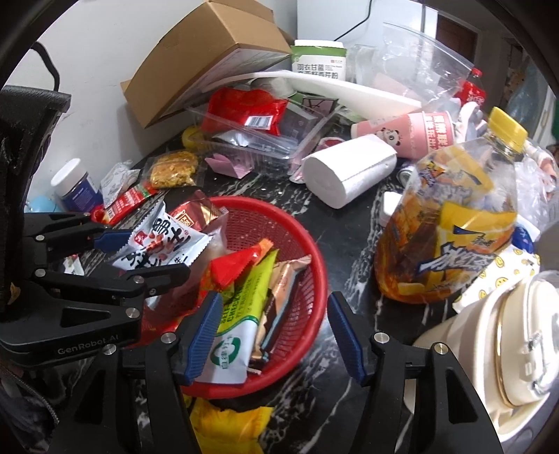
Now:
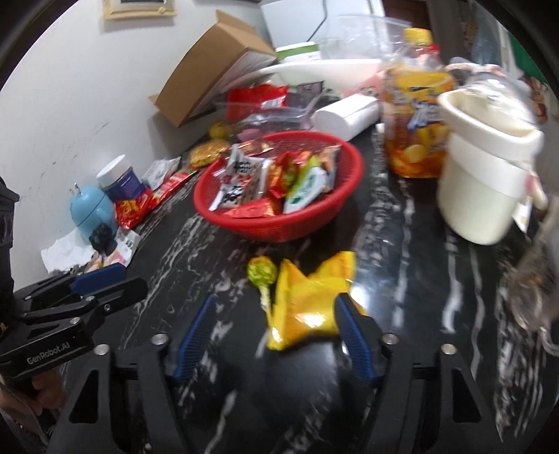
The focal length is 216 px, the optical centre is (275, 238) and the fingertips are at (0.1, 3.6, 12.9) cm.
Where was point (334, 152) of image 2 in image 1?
[295, 271]
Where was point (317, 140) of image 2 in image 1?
[284, 229]
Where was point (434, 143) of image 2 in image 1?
[440, 283]
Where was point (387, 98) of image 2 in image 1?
[410, 204]
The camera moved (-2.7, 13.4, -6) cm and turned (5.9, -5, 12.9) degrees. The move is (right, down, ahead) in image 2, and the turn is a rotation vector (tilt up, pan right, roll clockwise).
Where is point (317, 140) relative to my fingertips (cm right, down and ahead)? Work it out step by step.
Match in image 1: (284, 229)
Lens distortion: too large to triangulate
Estimated depth ≈ 25.1 cm
Right of the camera ≈ 5.4 cm
Down from the camera ≈ -12.5 cm
From the fingertips = (right, down, depth) - fingertips = (5.4, -12.5, 25.1) - (0.1, 3.6, 12.9) = (5.3, -16.1, 12.2) cm
Between the fingers? no
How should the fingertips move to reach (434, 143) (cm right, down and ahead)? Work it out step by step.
Match in image 1: (440, 283)
Lens distortion: too large to triangulate
Estimated depth ≈ 18.7 cm
Right of the camera ≈ 19.1 cm
Down from the camera ≈ -11.5 cm
From the fingertips = (right, down, depth) - fingertips = (19.1, -11.5, 18.7) - (0.1, 3.6, 12.9) = (19.0, -15.1, 5.8) cm
Between the fingers? no
